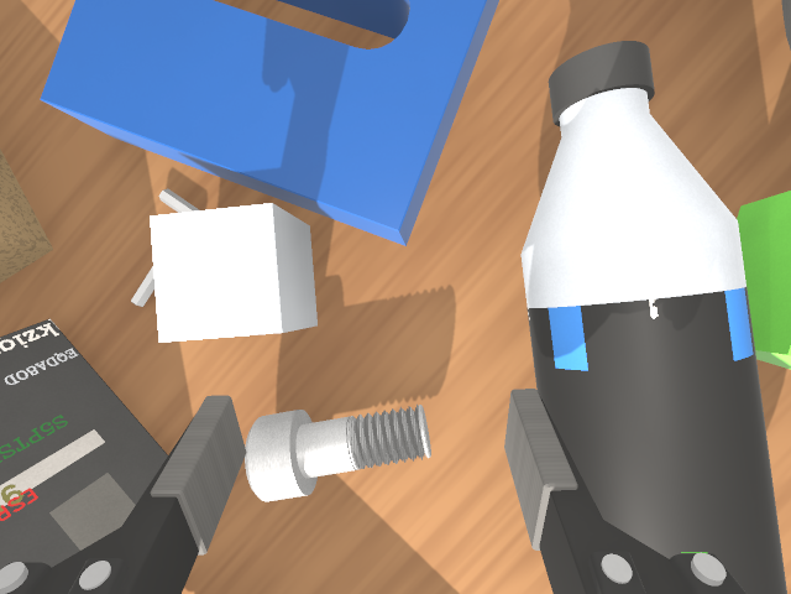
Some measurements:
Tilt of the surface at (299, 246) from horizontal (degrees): 90
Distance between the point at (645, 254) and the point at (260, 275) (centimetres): 11
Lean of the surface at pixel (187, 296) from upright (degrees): 90
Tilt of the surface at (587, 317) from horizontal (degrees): 40
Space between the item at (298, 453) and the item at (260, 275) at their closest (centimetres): 3
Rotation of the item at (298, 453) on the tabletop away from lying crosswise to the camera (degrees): 11
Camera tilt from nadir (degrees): 5
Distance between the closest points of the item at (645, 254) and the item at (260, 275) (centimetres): 8
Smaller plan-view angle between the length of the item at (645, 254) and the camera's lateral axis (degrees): 83
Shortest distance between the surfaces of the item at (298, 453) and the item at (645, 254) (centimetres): 4
